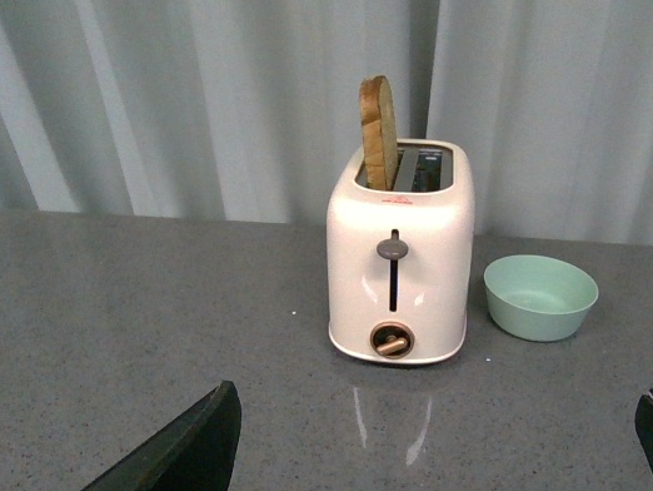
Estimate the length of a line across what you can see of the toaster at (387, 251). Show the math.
Physical size ~ 12.2 cm
Edges: (327, 251), (470, 251)
Size in the image = 470 - 327 = 143 px
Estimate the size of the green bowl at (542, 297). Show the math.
Physical size ~ 11.2 cm
Edges: (488, 298), (597, 298)
Size in the image = 597 - 488 = 109 px
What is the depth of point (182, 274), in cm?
62.7
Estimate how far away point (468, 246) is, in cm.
42.0
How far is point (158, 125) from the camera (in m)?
0.70
